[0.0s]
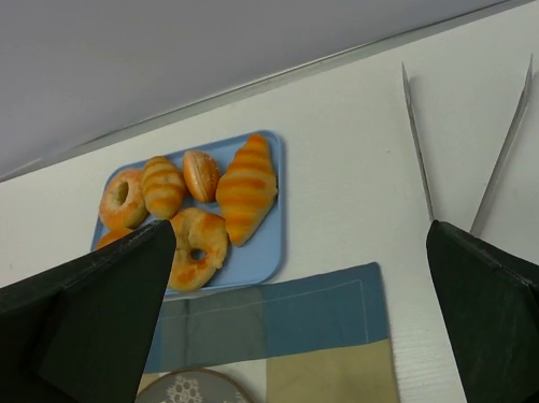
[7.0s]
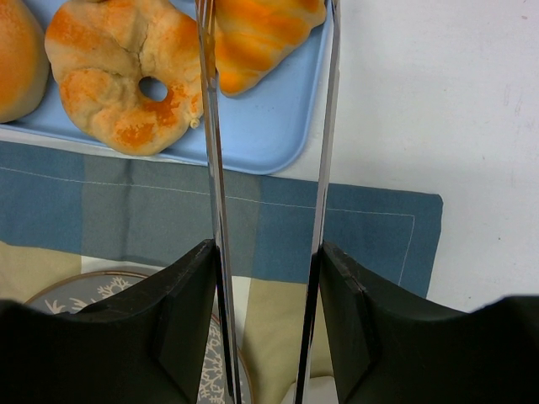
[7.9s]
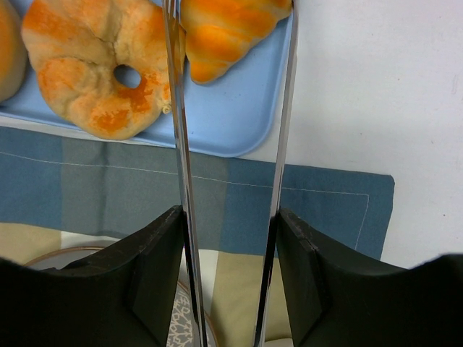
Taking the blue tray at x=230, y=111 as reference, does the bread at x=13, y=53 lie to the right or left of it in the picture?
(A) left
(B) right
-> (A)
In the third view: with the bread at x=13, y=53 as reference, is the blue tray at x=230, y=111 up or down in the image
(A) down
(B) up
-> (A)
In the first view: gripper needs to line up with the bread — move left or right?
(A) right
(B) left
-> (B)
